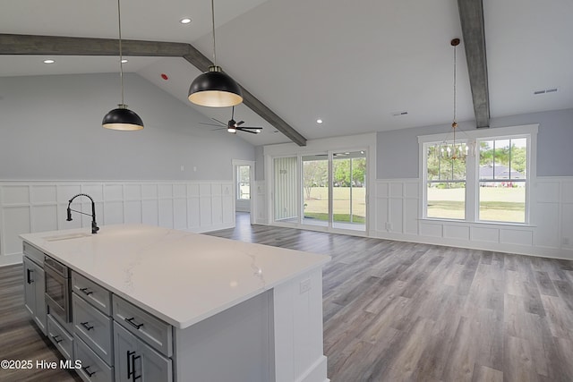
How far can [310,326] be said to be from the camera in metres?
1.85

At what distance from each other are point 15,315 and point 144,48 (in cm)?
398

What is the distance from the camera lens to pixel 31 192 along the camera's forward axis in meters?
5.23

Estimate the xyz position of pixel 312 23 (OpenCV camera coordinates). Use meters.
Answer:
(0.38, -2.43, 4.13)

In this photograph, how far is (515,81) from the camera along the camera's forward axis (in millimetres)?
4625

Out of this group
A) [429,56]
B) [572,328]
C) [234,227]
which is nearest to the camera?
[572,328]

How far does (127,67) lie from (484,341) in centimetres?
742

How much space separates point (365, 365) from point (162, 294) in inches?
69.8

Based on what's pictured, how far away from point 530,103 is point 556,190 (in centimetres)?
165

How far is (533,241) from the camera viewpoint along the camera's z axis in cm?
541

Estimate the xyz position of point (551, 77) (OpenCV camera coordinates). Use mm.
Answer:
(4122, -1766, 4422)

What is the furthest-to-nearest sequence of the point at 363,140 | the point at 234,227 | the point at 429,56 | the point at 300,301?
the point at 234,227 → the point at 363,140 → the point at 429,56 → the point at 300,301

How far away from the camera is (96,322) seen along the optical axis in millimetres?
1704

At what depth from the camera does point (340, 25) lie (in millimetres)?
4074

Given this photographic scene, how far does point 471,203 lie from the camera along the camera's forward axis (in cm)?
603

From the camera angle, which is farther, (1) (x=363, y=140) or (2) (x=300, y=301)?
(1) (x=363, y=140)

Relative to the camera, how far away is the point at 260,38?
15.3ft

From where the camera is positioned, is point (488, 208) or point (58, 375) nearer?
point (58, 375)

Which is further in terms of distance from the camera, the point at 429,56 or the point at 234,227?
the point at 234,227

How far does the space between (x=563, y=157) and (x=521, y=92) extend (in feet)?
4.84

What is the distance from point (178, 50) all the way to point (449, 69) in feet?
14.9

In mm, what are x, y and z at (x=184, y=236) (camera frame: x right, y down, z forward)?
(-989, 444, 2771)

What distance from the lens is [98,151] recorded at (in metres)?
6.07
